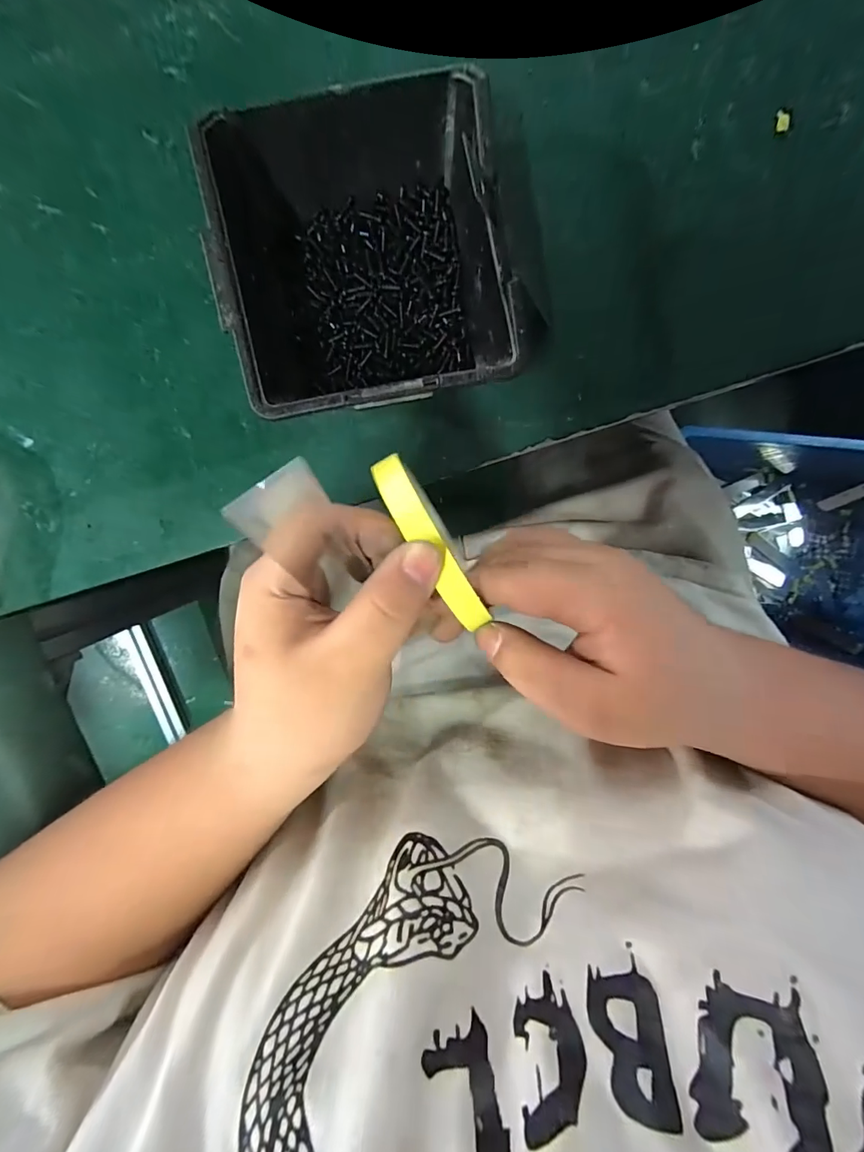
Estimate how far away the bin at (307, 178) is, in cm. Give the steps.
Edges: (334, 88), (389, 404)
Actual size: about 15.0 cm
Size in the image = sqrt((389 - 334)^2 + (404 - 88)^2) = 321 px
Focal length: about 460 px
Distance = focal length * actual size / size in the image = 460 * 15.0 / 321 = 21.5 cm
